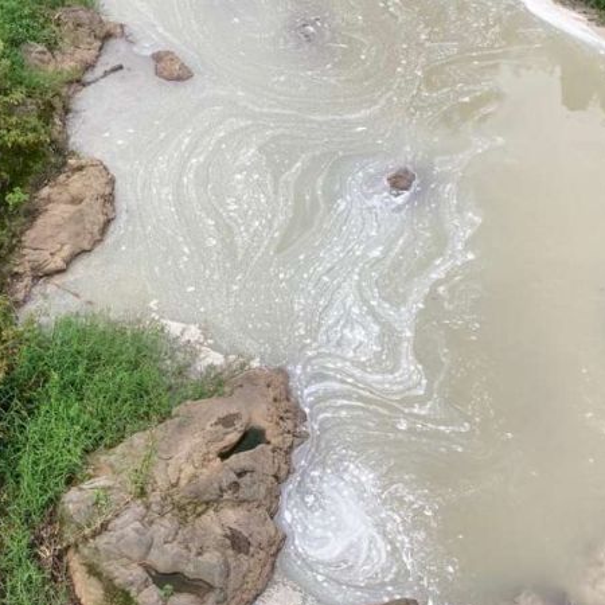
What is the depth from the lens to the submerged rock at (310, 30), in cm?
766.0
